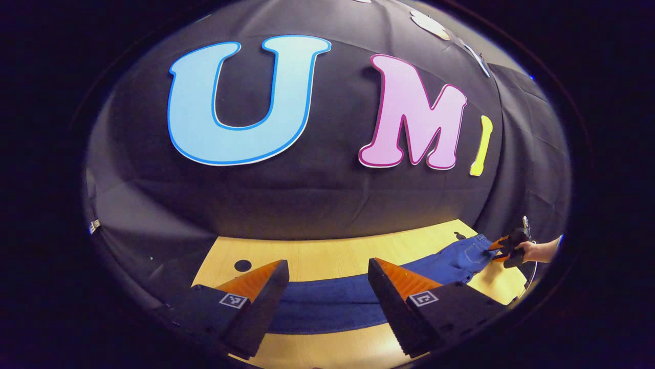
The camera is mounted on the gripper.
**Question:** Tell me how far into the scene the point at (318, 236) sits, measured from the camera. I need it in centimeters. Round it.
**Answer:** about 48 centimeters

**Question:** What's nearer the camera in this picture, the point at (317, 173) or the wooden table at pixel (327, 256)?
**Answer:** the point at (317, 173)

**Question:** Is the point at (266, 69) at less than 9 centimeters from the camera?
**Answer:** nope

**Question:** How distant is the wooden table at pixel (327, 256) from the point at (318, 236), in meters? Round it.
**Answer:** about 0.08 meters

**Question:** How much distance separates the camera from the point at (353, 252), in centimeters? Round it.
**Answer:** about 46 centimeters

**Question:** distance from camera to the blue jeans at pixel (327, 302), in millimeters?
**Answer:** about 291 millimeters

